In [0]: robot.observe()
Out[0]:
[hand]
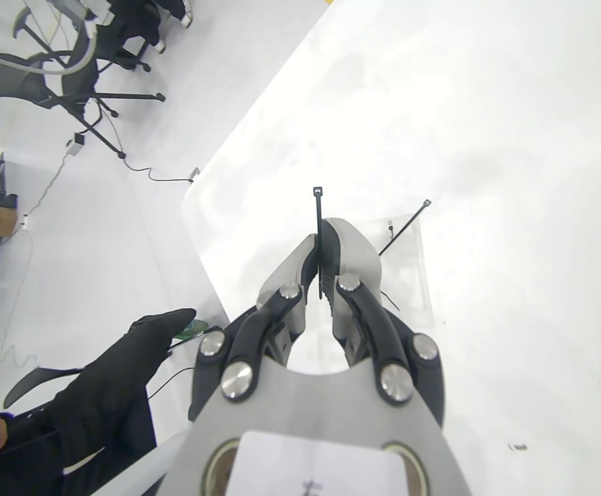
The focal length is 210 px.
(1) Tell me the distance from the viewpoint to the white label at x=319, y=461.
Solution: 43 mm.
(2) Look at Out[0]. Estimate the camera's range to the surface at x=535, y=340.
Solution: 166 mm.
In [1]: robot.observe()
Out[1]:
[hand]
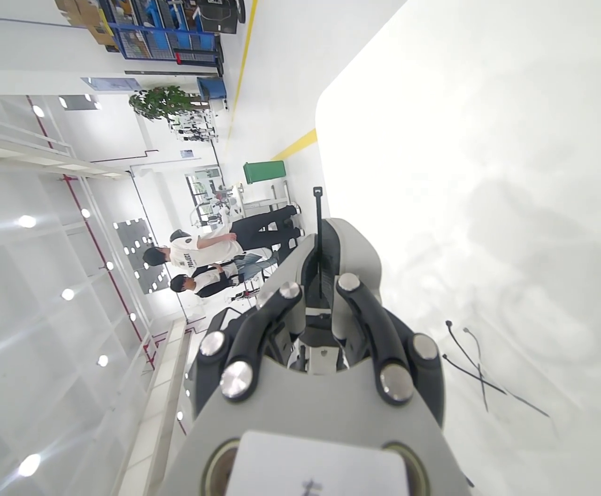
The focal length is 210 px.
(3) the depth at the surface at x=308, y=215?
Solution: 2332 mm.
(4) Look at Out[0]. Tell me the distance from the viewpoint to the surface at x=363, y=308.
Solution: 77 mm.
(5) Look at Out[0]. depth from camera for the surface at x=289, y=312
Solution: 82 mm.
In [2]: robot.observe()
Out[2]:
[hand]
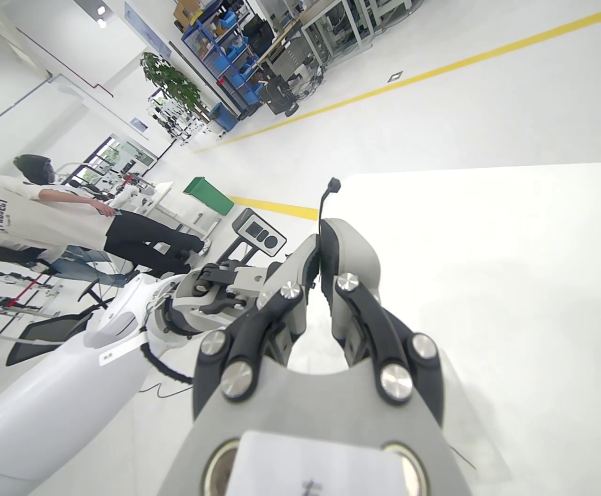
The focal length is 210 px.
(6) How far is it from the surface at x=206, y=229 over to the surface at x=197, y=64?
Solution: 3614 mm.
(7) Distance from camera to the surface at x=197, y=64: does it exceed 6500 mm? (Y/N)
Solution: N.
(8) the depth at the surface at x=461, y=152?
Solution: 1211 mm.
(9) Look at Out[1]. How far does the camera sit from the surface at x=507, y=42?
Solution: 151 mm.
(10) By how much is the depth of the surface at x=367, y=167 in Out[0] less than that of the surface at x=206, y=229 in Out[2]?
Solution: 2356 mm.
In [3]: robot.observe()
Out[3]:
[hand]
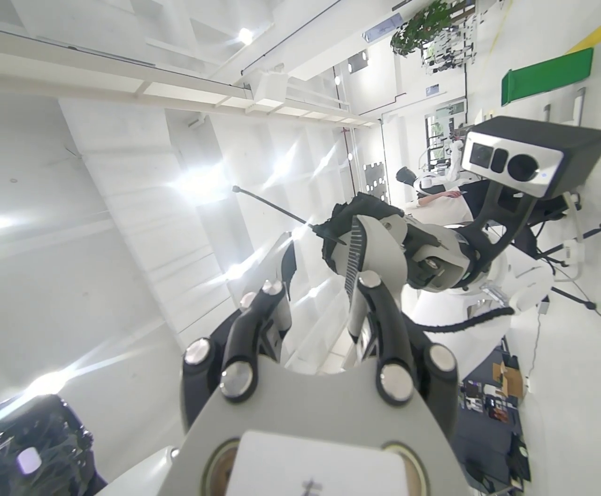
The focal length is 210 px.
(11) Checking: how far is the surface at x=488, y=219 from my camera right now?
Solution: 191 mm.
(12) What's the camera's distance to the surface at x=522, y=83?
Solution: 1670 mm.
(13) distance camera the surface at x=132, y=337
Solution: 3898 mm.
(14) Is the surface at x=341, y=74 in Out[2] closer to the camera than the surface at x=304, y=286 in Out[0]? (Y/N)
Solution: N.
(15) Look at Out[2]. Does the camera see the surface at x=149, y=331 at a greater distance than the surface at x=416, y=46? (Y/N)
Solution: N.
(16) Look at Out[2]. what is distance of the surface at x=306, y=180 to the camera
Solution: 1952 mm.
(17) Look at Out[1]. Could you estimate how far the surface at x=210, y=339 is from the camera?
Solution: 71 mm.
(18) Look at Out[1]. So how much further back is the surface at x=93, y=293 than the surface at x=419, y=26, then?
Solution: 4025 mm.
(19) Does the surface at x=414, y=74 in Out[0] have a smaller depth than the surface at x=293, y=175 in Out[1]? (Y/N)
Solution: Y.
